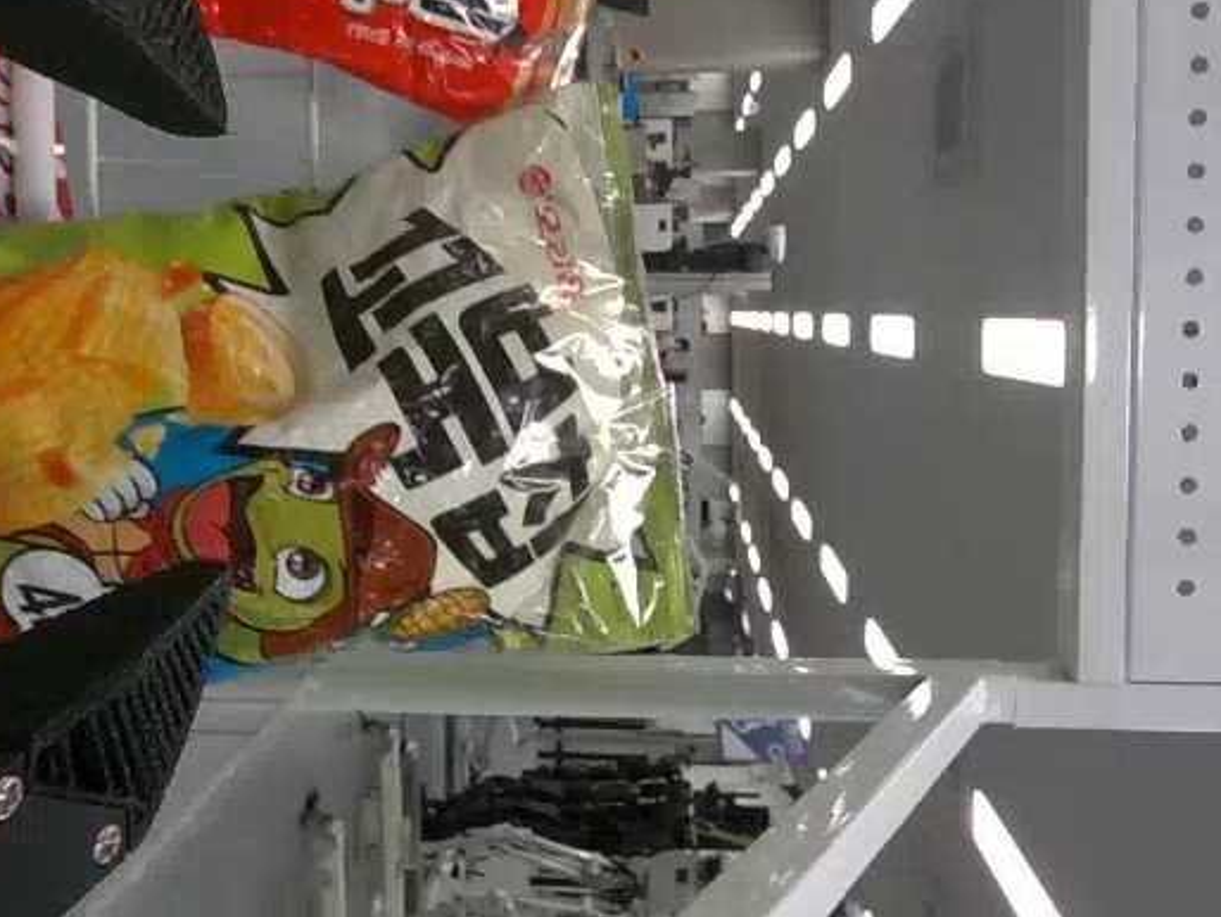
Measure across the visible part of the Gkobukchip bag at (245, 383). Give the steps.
True size ≈ 12.9 cm
Edge pixels: (224, 204), (279, 660)
Apparent size = √((279 - 224)² + (660 - 204)²) = 459 px
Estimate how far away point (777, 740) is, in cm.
554.6
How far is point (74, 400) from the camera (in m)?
0.227
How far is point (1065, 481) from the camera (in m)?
0.293
